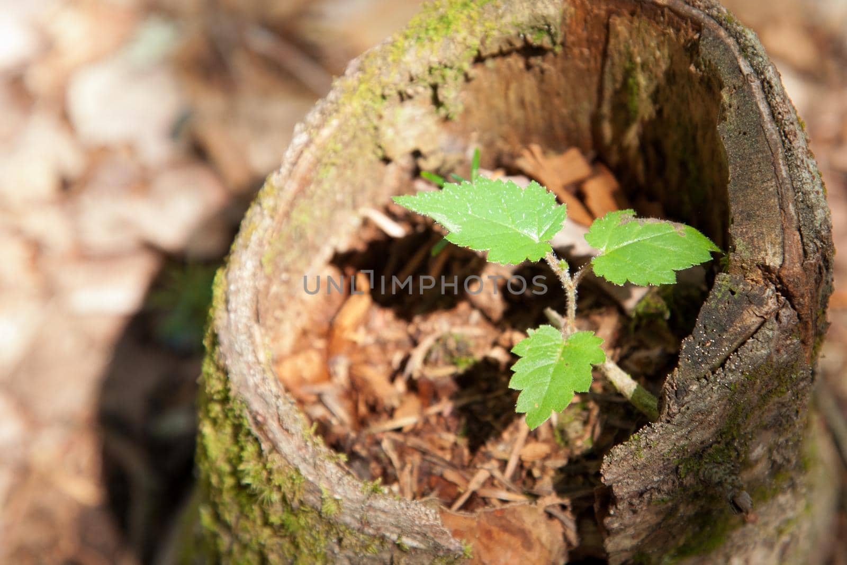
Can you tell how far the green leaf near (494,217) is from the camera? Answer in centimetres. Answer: 21.6
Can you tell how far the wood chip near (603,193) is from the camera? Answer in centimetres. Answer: 26.8
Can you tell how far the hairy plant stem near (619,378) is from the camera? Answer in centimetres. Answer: 21.8
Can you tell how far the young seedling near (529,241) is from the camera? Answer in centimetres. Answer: 21.3
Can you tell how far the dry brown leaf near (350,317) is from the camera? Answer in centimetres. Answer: 27.7
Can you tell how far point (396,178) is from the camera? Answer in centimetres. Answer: 27.3
